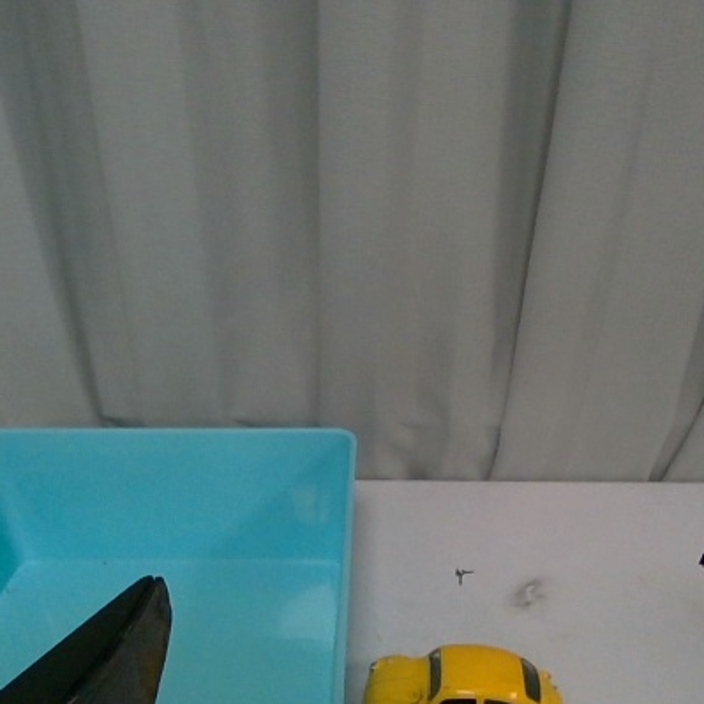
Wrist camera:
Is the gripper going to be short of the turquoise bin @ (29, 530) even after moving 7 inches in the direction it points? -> yes
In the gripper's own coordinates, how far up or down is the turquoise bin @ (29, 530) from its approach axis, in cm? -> 22.4 centimetres down
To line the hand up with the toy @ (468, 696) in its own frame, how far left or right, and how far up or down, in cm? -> 3.6 centimetres right, 22.0 centimetres down
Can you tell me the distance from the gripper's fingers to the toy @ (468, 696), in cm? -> about 27.5 centimetres
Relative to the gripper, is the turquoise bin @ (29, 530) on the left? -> yes
